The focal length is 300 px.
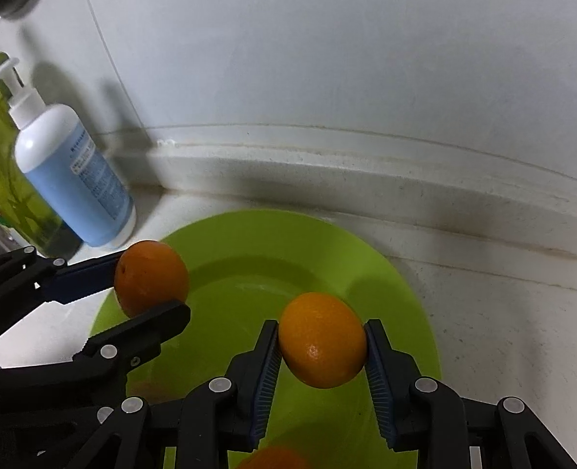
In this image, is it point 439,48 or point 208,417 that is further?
point 439,48

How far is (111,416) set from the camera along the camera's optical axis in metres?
0.06

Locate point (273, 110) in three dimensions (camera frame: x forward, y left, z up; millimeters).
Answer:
(182, 11, 79)

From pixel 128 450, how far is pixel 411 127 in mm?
190

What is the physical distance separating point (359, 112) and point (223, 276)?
0.436 ft

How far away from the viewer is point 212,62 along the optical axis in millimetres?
162

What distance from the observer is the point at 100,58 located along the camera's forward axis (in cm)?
17.4

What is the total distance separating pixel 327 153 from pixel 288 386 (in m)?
0.14

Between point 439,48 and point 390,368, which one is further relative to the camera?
point 439,48

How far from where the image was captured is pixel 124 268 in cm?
13.0

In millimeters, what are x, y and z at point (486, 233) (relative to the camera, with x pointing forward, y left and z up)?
(178, -138, 2)

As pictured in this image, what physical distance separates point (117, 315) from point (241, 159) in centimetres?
14.0

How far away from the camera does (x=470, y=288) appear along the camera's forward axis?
166mm

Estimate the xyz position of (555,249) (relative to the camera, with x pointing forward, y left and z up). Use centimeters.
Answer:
(15.8, -19.7, -0.9)

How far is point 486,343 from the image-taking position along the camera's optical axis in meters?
0.14

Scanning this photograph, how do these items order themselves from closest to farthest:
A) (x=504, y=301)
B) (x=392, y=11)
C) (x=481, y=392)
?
(x=392, y=11) → (x=481, y=392) → (x=504, y=301)

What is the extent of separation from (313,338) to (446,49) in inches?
5.63

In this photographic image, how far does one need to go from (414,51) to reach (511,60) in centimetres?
5.1

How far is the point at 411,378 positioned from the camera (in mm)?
76

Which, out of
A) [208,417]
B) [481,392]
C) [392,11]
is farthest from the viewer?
[481,392]

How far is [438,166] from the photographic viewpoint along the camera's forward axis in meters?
0.17

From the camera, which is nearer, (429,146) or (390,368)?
(390,368)

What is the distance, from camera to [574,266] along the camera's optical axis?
0.496 feet
